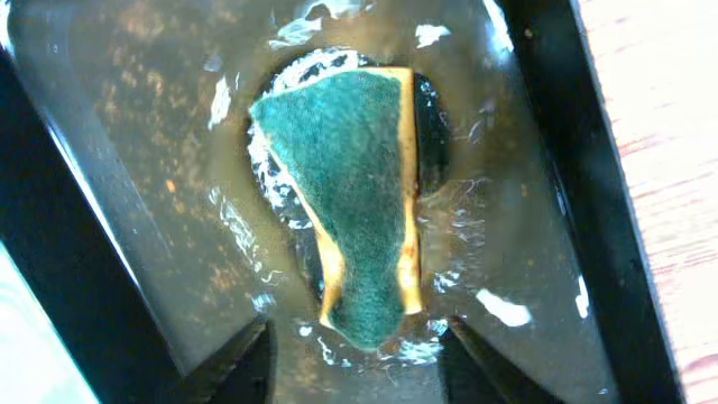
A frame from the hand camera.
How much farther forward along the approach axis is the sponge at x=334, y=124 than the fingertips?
approx. 3.6 centimeters
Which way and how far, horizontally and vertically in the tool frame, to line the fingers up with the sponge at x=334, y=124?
0.6 centimeters left, 4.7 centimeters up
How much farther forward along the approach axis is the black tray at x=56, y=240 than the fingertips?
approx. 4.6 centimeters
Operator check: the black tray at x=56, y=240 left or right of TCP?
left
